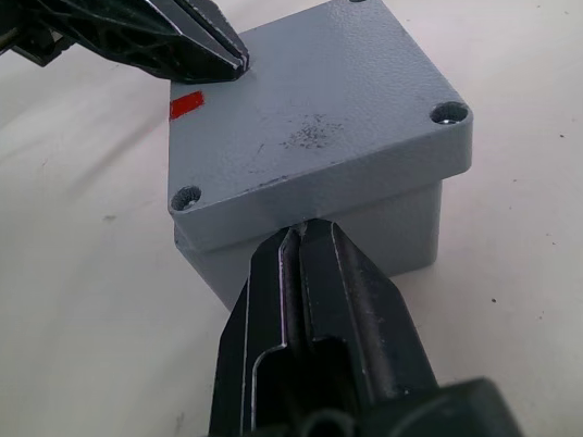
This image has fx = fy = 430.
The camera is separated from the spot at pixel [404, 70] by 10.5 centimetres.
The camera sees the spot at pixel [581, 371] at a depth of 11.8 centimetres.
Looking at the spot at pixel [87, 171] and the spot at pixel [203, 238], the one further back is the spot at pixel [87, 171].
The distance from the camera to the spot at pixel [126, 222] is 16.4 centimetres.
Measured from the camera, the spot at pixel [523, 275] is 13.3 centimetres away.
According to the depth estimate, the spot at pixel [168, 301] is 13.8 centimetres from the camera.
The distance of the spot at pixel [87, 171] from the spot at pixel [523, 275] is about 17.6 centimetres.
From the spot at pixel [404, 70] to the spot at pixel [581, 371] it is 9.4 centimetres.
